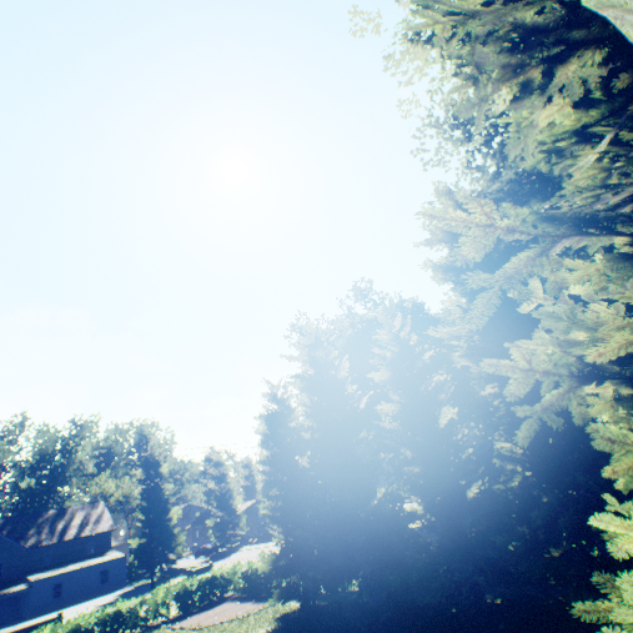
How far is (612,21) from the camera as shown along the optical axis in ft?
8.36

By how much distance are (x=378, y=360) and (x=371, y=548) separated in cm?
844

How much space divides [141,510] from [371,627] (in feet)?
148

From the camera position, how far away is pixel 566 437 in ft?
46.5

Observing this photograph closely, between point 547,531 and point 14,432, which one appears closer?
point 547,531

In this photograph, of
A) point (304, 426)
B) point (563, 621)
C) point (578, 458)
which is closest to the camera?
point (563, 621)

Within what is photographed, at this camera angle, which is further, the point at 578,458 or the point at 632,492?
the point at 578,458

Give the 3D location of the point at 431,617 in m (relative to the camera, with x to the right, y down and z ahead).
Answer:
(4.40, 11.46, 15.49)

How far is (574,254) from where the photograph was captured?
2073 centimetres

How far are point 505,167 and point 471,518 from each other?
17.7 m

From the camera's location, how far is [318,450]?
20821 mm

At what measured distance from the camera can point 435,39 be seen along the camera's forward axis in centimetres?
635

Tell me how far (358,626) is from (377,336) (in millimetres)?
12185

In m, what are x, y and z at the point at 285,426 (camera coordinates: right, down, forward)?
(-1.84, 6.56, 24.16)

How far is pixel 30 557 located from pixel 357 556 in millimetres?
51400

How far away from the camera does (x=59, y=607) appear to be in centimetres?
4694

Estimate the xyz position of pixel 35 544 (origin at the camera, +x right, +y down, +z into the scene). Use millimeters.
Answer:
(-35242, 28660, 51564)

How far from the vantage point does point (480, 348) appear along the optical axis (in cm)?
1527

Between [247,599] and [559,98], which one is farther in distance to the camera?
[247,599]

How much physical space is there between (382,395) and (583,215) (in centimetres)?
3666

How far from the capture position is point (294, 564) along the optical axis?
21.8 m

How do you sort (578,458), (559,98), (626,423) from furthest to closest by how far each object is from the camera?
(578,458)
(559,98)
(626,423)

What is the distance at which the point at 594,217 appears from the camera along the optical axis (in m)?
3.94
